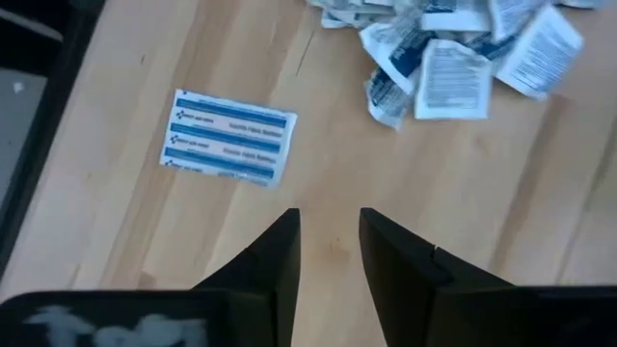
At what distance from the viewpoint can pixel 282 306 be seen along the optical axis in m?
0.07

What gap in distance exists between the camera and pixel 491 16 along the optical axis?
0.601ft

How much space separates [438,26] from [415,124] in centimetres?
6.0

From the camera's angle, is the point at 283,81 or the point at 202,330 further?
the point at 283,81

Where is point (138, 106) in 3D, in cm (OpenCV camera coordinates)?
(-12.1, -4.8, 22.6)

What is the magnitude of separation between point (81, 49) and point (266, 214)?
0.18m

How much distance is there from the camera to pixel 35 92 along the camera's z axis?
0.23 metres

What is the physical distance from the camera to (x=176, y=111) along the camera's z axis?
22.3 cm

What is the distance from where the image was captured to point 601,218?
0.665 ft

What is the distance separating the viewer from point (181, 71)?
0.22 m

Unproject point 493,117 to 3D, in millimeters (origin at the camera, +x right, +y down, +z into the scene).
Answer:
(124, -37, 207)

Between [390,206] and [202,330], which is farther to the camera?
[390,206]

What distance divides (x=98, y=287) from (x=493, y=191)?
0.29 metres

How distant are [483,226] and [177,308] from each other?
0.717ft

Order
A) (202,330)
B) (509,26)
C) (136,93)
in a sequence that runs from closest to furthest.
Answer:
(202,330)
(509,26)
(136,93)

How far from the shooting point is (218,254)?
22.3 cm

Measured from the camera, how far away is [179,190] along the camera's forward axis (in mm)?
224

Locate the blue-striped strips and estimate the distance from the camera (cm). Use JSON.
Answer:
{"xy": [228, 138], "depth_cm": 22.0}
